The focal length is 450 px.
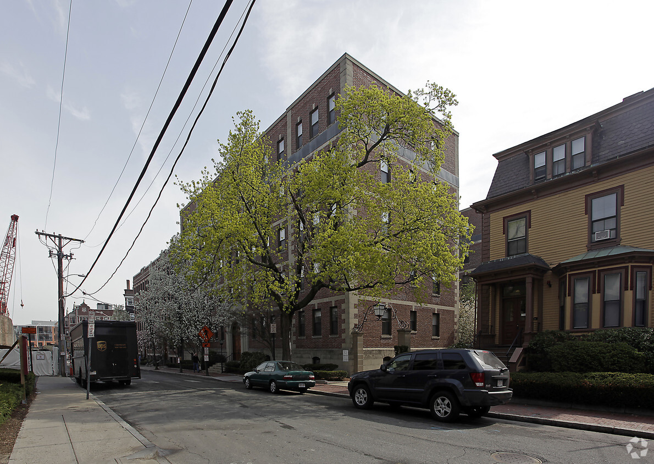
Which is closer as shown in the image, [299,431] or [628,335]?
[299,431]

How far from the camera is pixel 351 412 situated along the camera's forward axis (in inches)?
497

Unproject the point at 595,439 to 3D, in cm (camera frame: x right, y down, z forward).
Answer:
(549, 424, 929)

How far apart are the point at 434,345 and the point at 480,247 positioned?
62.1ft

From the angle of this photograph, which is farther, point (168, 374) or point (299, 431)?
point (168, 374)

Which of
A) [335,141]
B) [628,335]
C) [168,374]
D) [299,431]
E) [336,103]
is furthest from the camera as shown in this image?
[168,374]

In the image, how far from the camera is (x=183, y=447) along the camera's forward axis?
855cm

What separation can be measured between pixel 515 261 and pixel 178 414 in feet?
47.8

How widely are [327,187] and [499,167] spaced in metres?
9.09

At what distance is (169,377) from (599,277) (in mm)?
26336

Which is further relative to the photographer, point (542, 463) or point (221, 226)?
point (221, 226)

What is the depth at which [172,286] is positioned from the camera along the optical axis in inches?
1511

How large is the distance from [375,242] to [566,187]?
8.29 meters

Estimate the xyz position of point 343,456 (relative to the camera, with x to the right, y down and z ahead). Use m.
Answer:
(0.29, 3.83, 7.77)

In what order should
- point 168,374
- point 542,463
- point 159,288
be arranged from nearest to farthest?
point 542,463
point 168,374
point 159,288

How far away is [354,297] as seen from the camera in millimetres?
26031

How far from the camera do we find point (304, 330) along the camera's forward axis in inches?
1179

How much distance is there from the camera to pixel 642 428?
32.3 ft

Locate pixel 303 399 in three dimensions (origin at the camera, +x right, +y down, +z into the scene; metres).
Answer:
(-0.85, 5.97, 16.20)

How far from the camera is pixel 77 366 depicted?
83.9 feet

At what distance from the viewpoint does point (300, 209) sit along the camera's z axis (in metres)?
20.7

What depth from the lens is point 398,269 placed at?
19.0 meters

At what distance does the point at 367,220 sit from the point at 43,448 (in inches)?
606
